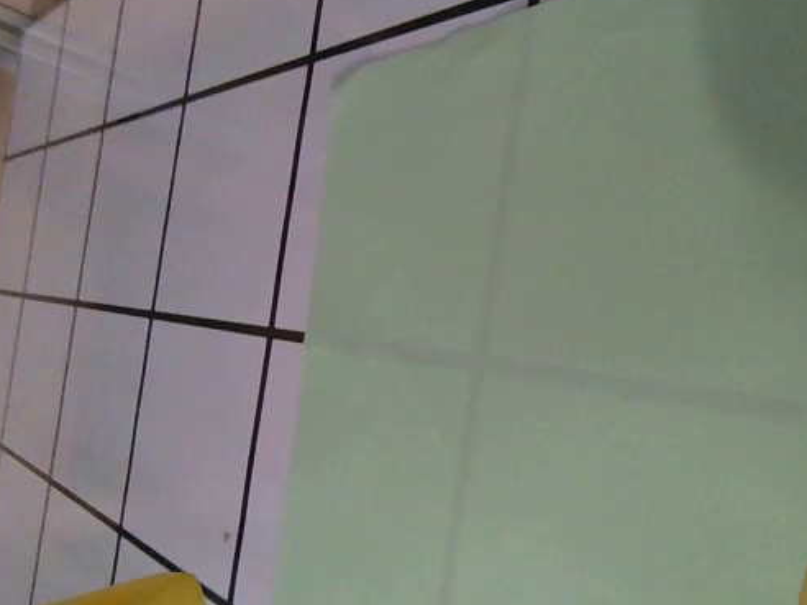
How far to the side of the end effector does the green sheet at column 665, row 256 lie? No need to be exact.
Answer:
0.04m right
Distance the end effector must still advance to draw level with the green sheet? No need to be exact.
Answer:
Around 0.07m
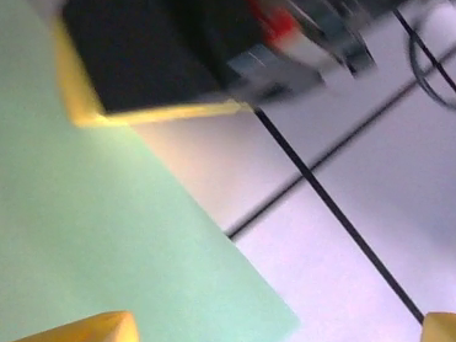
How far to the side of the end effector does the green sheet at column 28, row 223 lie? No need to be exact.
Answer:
0.09m left
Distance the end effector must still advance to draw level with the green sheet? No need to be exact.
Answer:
Around 0.07m
